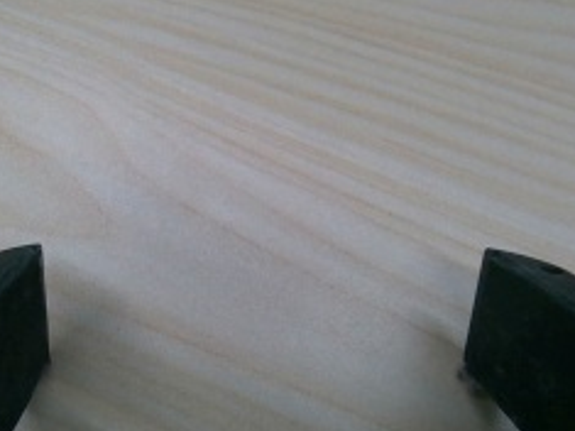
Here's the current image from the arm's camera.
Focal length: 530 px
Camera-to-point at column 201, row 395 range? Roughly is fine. About 10 cm
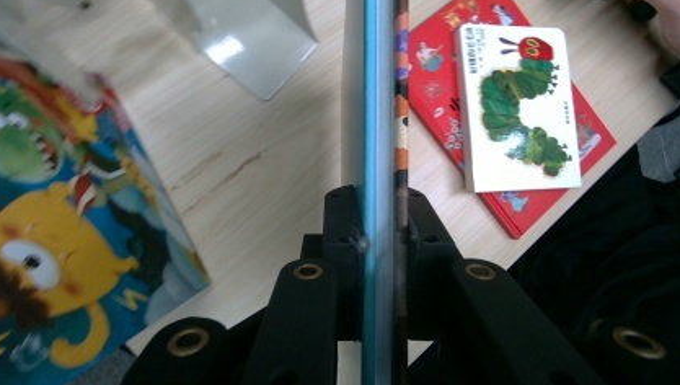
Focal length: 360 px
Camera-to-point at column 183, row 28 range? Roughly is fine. About 34 cm
